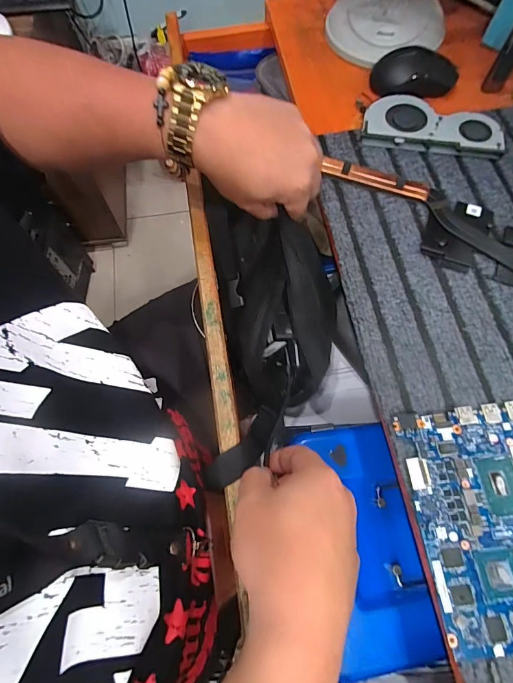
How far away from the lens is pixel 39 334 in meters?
0.27

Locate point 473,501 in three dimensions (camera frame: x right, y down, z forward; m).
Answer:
(0.165, 0.121, 0.292)

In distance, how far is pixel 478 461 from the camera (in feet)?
0.99

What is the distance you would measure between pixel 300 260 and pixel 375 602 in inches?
12.66

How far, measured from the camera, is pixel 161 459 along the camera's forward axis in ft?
1.05

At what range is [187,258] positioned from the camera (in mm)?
1331

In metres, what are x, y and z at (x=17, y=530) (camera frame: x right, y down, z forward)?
(-0.144, 0.113, 0.223)

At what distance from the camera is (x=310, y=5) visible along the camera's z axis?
0.55 m

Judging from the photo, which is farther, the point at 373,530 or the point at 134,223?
the point at 134,223

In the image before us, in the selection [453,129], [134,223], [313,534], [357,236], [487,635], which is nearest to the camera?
[313,534]

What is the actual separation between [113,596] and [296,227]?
14.13 inches

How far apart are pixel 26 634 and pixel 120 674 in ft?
0.27

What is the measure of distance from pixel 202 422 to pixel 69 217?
3.203ft

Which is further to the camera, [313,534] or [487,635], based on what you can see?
[487,635]

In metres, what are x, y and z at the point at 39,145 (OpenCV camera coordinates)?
(-0.187, -0.169, 0.311)

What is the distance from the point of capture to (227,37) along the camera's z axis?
1.830ft

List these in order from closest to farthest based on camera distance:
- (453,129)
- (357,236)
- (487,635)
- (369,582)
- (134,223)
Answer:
(487,635)
(369,582)
(357,236)
(453,129)
(134,223)

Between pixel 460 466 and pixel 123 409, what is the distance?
0.28 m

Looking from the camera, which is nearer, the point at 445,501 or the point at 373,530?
the point at 445,501

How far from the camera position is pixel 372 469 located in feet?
1.19

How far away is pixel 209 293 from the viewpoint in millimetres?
365

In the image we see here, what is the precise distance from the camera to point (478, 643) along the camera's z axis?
0.26 metres

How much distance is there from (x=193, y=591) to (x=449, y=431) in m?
0.26
